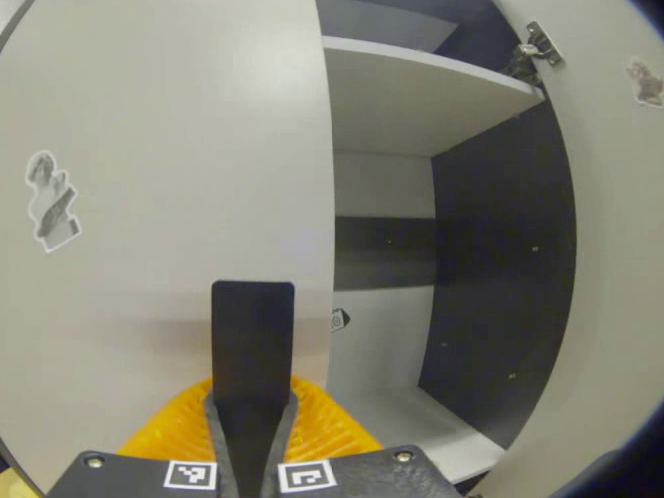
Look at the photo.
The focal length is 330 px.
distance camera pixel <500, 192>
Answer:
0.350m
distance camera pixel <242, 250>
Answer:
0.144m
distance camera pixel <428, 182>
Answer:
0.486m
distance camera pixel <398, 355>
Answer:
0.510m
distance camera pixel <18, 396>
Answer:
0.109m
